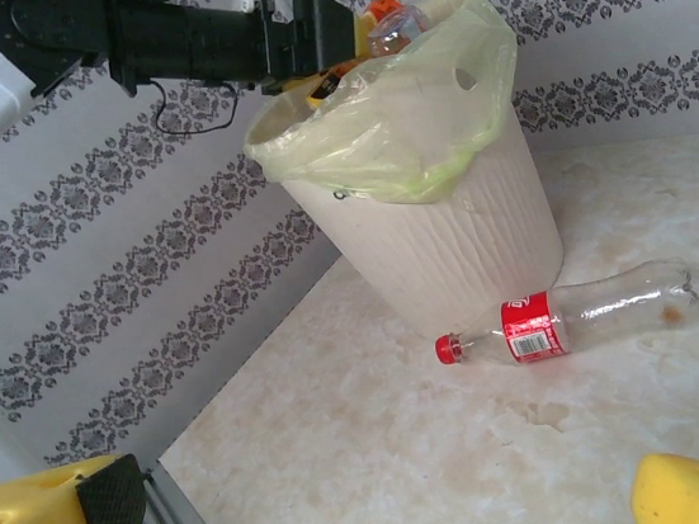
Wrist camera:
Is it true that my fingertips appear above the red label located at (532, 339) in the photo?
no
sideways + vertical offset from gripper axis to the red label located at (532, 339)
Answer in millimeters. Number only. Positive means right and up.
137, -168
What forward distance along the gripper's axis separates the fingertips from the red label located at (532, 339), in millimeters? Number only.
325
